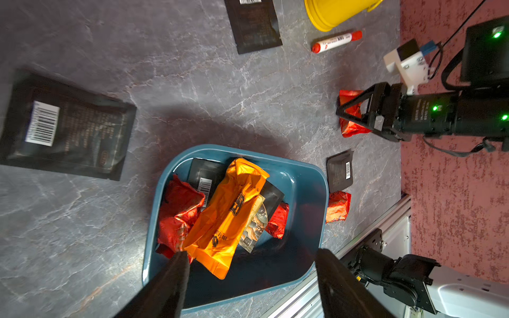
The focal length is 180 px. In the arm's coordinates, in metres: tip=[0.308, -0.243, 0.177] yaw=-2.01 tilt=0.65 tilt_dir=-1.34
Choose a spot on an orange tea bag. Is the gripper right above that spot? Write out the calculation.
Orange tea bag: pixel (213, 239)
Spot straight below the gripper: (198, 200)
Gap right in the image ~ 0.011 m
Gap up in the image ~ -0.037 m
Image right, in the arm's axes = (cos(yaw), sin(yaw)) = (cos(-2.01), sin(-2.01)) = (-0.425, -0.905)
Image up, in the arm's axes = (-sin(yaw), cos(yaw)) = (0.905, -0.425)
Move = gap right * image right + gap up * image up = 0.011 * (-0.425, -0.905) + (-0.037) * (0.905, -0.425) = (-0.038, 0.006) m
Target = tip + move = (0.308, -0.243) + (-0.038, 0.006) = (0.270, -0.237) m
Length of the move = sqrt((-0.038)**2 + 0.006**2) = 0.038 m
Lined up (within 0.02 m)? 0.038 >= 0.02, so no
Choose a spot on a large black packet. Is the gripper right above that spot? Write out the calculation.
Large black packet: pixel (67, 127)
Spot straight below the gripper: (198, 200)
Gap right in the image ~ -0.111 m
Gap up in the image ~ 0.073 m
Image right, in the arm's axes = (cos(yaw), sin(yaw)) = (cos(-2.01), sin(-2.01)) = (-0.425, -0.905)
Image up, in the arm's axes = (-sin(yaw), cos(yaw)) = (0.905, -0.425)
Move = gap right * image right + gap up * image up = -0.111 * (-0.425, -0.905) + 0.073 * (0.905, -0.425) = (0.113, 0.069) m
Target = tip + move = (0.308, -0.243) + (0.113, 0.069) = (0.421, -0.174) m
Length of the move = sqrt(0.113**2 + 0.069**2) = 0.132 m
Lined up (within 0.02 m)? 0.132 >= 0.02, so no
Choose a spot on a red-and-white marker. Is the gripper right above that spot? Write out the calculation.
Red-and-white marker: pixel (336, 41)
Spot straight below the gripper: (198, 200)
Gap right in the image ~ 0.274 m
Gap up in the image ~ 0.235 m
Image right, in the arm's axes = (cos(yaw), sin(yaw)) = (cos(-2.01), sin(-2.01)) = (-0.425, -0.905)
Image up, in the arm's axes = (-sin(yaw), cos(yaw)) = (0.905, -0.425)
Move = gap right * image right + gap up * image up = 0.274 * (-0.425, -0.905) + 0.235 * (0.905, -0.425) = (0.096, -0.348) m
Target = tip + move = (0.308, -0.243) + (0.096, -0.348) = (0.404, -0.591) m
Length of the move = sqrt(0.096**2 + (-0.348)**2) = 0.361 m
Lined up (within 0.02 m)? 0.361 >= 0.02, so no
